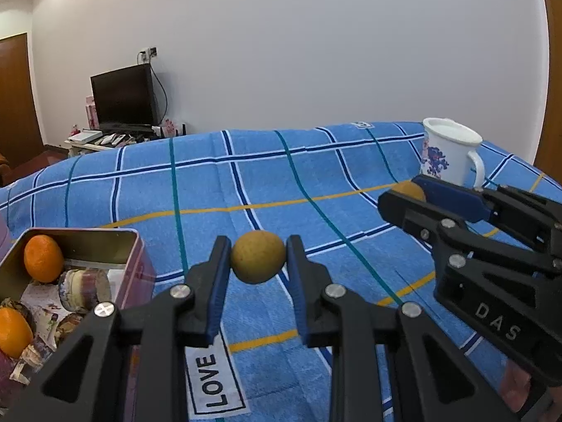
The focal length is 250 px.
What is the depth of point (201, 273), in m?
0.091
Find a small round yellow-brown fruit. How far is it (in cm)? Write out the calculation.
Location: (259, 251)
Opposite edges: (257, 230), (257, 283)
Apparent span = 283 - 230 = 53 px
True span ≈ 2.5 cm
Depth = focal length * true span / apparent span = 250 * 2.5 / 53 = 11.8 cm
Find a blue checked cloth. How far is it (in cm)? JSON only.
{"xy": [259, 175], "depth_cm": 32.6}
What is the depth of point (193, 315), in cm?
7.1
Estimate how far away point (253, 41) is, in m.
1.247
